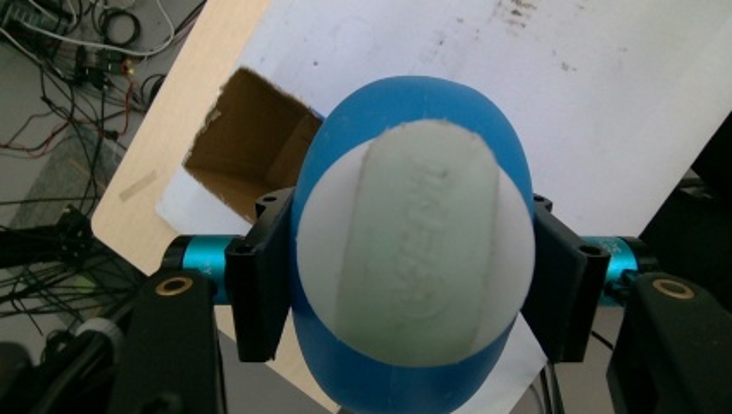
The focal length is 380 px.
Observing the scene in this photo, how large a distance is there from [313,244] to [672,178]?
45.9cm

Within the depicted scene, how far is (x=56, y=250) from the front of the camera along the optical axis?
51.14 inches

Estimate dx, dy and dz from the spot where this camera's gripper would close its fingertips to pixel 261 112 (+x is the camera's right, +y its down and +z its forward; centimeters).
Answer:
(-10.9, -9.6, 24.6)

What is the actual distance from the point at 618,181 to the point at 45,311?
1.749 meters

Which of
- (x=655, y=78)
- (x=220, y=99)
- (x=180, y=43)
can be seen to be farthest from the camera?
(x=180, y=43)

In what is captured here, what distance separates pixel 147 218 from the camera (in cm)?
51.0

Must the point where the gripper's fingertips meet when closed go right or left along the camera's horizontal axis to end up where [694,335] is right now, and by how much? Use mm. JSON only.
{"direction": "right", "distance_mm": 42}

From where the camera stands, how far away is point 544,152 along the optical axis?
405mm

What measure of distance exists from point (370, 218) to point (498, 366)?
42.2 cm

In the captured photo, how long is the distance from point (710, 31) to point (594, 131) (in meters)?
0.146

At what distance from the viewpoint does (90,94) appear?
135.7 centimetres

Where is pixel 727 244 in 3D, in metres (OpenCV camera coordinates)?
(0.447, 0.047, 0.457)

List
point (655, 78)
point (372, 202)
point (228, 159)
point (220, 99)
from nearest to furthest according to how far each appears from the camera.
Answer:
point (372, 202) < point (220, 99) < point (228, 159) < point (655, 78)

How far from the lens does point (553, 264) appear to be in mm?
84

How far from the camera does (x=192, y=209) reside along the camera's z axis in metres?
0.483

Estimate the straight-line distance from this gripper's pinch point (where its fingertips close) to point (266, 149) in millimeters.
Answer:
330

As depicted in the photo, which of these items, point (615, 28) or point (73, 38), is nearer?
point (615, 28)

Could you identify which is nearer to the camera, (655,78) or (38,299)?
(655,78)

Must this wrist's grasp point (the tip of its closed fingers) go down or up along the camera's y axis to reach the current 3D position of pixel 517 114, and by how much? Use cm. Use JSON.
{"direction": "up", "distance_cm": 10.7}

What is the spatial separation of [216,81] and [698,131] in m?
0.548

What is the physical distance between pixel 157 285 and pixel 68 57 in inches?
69.08

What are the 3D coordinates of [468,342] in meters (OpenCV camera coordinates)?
(0.019, 0.025, 0.067)

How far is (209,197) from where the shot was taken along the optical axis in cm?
47.9

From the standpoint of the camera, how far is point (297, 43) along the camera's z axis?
44.8 centimetres

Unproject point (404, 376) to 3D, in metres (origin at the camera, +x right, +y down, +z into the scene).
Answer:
(0.009, 0.037, 0.081)

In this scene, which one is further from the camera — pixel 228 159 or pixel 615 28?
pixel 615 28

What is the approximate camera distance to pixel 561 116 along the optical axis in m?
0.402
